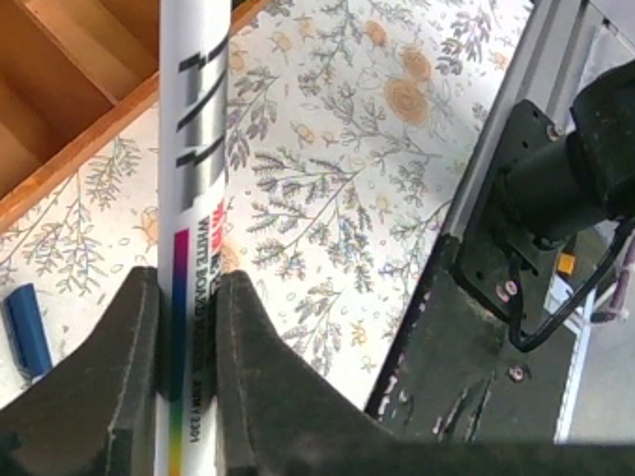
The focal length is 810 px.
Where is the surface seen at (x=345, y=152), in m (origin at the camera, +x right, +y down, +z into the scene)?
(0.016, -0.056, 0.529)

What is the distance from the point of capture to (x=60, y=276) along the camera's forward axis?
1.235 ft

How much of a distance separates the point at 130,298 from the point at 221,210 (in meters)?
0.02

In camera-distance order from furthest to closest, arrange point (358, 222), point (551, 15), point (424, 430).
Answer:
point (551, 15)
point (358, 222)
point (424, 430)

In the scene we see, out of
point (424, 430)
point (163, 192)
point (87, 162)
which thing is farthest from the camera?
point (424, 430)

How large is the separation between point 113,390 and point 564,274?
21.87 inches

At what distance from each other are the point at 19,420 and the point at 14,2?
0.33 metres

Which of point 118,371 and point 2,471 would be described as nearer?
point 2,471

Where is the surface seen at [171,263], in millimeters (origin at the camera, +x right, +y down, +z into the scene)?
(-23, 4, 123)

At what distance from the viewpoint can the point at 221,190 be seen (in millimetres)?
122

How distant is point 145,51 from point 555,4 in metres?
0.46

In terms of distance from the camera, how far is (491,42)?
688 millimetres

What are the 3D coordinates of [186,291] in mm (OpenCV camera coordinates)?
(-21, 8, 124)

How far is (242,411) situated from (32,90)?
348 mm

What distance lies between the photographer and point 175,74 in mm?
110

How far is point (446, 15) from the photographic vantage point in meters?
0.67

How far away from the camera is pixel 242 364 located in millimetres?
97

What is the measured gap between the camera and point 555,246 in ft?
1.97

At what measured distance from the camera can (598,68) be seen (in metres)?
0.77

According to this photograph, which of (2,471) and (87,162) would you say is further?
(87,162)

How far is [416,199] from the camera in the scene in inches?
21.80

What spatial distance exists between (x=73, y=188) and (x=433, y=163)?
273 millimetres

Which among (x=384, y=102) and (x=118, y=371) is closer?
(x=118, y=371)
